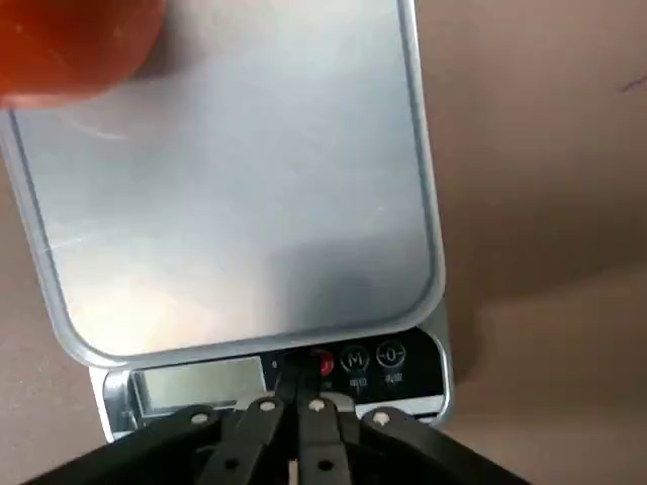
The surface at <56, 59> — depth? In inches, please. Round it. 3 inches
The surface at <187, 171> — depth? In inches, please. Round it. 5 inches
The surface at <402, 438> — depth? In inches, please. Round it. 4 inches
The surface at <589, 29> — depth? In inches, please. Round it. 6 inches
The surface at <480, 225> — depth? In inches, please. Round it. 7 inches
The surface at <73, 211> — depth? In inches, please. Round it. 5 inches
